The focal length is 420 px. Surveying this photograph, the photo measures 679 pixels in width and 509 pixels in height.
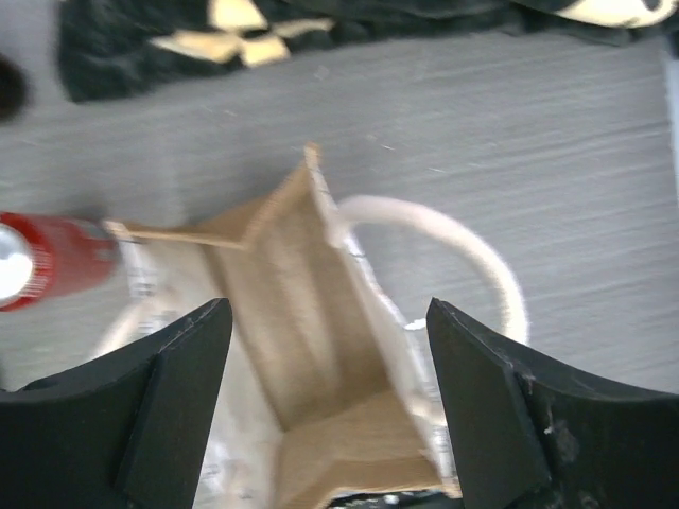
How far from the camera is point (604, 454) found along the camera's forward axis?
5.5cm

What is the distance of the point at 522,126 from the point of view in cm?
39.0

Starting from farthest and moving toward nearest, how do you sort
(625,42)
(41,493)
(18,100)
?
(625,42)
(18,100)
(41,493)

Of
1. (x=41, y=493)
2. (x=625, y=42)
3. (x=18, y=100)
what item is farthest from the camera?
(x=625, y=42)

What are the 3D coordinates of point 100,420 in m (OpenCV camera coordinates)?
(-0.039, 0.027, 0.069)

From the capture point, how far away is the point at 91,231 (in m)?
0.33

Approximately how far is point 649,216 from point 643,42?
0.17m

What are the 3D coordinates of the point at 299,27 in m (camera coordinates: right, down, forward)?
(-0.029, -0.197, 0.350)

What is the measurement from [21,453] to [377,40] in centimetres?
39.4

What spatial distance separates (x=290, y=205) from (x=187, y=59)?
148mm

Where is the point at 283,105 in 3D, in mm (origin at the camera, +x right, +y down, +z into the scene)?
(-45, -137, 371)

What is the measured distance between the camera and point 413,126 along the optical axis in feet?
1.25

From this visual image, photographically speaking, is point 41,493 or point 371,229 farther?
point 371,229

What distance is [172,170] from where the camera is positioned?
36.7 centimetres

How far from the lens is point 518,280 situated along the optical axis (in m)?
0.40

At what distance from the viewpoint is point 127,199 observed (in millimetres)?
365

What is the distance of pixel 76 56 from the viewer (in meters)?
0.34

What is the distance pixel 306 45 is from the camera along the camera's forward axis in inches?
14.00

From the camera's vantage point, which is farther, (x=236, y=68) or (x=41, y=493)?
(x=236, y=68)

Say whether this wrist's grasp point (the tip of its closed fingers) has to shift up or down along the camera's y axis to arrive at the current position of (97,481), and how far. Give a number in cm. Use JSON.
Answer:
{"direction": "down", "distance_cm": 2.0}

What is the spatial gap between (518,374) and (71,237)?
31.3 centimetres

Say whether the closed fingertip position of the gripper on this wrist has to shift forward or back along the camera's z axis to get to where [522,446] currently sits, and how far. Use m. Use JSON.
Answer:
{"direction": "back", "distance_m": 0.075}

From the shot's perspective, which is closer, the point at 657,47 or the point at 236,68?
the point at 236,68

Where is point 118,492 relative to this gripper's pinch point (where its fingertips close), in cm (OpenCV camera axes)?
(-3.8, 2.6, -7.3)

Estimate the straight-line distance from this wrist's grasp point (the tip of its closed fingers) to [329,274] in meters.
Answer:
0.23

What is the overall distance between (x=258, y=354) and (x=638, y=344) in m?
0.38

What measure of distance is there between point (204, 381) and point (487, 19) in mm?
389
